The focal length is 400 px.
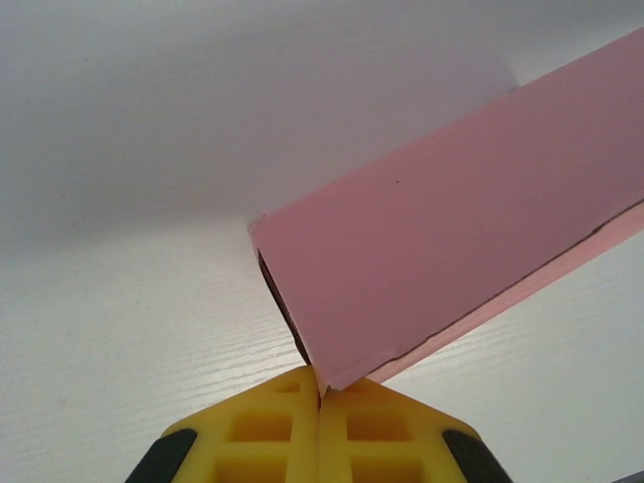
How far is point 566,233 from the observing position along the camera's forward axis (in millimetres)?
86

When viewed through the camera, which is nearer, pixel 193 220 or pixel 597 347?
pixel 193 220

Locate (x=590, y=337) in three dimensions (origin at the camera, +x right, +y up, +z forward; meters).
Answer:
(0.157, -0.056, 0.226)

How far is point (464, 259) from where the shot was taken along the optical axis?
0.085 meters

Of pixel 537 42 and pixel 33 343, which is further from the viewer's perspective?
pixel 537 42

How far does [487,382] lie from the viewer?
0.215m

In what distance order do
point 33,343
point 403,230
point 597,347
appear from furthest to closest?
1. point 597,347
2. point 33,343
3. point 403,230

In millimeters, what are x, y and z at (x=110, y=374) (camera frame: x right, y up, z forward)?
(-92, -58, 172)

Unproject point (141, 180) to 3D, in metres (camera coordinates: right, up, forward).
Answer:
(-0.074, 0.025, 0.164)

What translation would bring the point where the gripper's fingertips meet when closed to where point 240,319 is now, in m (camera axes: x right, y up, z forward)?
(-0.038, -0.001, 0.088)

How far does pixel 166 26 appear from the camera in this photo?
15.8cm

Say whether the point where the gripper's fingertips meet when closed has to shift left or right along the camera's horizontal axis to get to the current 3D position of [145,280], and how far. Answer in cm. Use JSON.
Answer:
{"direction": "left", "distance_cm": 7.7}

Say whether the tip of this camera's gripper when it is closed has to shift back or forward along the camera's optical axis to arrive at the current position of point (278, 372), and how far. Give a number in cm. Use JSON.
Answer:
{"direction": "forward", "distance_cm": 9.6}

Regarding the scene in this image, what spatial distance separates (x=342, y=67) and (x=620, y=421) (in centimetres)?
26.4

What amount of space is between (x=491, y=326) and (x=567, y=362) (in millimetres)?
59

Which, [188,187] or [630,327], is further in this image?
[630,327]

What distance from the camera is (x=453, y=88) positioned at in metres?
0.189

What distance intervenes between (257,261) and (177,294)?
3.8cm

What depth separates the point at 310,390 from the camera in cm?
7.8

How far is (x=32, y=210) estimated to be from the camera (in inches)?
6.15

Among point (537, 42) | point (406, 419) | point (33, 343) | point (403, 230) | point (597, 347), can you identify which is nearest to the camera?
point (406, 419)

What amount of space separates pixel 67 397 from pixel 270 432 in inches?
5.60

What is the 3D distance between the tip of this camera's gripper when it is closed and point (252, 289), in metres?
0.094

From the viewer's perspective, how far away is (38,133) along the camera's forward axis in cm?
15.3

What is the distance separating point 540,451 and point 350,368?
22.2 centimetres

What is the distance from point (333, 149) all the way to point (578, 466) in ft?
0.789

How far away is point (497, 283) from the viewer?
8.3 centimetres
